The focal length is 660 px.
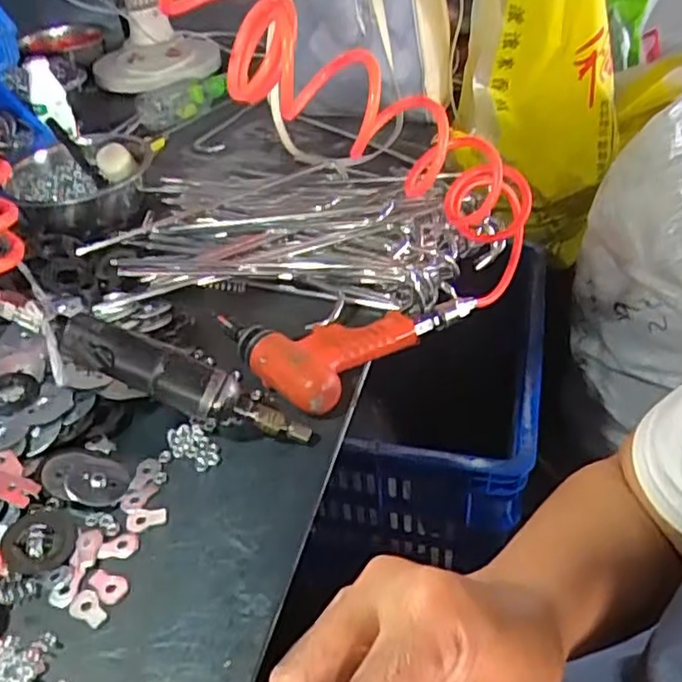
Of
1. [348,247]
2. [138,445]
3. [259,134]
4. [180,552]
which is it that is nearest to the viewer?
[180,552]

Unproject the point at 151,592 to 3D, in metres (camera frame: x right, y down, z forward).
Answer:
(-0.125, 0.166, 0.438)

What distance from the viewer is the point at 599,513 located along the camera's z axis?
362 mm

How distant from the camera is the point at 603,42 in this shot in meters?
0.863

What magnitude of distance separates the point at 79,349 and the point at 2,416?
0.106 metres

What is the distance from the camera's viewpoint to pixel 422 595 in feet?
0.690

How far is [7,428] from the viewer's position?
0.536 metres

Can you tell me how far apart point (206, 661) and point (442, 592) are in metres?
0.248

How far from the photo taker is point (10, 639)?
0.408 m

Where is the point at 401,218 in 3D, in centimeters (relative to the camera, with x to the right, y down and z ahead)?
(6.0, -12.3, 66.5)

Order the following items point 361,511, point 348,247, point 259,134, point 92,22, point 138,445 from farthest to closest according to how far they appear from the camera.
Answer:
point 92,22
point 259,134
point 361,511
point 348,247
point 138,445

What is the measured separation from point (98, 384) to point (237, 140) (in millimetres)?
549

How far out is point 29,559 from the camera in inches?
17.84

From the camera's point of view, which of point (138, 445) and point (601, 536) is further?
point (138, 445)

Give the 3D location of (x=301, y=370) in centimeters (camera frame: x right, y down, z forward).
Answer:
(-3.2, 2.4, 53.9)

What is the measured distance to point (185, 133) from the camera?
1023mm

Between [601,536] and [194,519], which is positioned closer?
[601,536]

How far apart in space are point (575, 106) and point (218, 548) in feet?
2.545

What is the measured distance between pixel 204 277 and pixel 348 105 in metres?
0.472

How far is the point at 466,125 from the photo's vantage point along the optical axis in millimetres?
1003

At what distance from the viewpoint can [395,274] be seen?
2.091ft

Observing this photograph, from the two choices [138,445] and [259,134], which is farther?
[259,134]

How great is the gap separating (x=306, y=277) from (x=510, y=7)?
1.485 ft
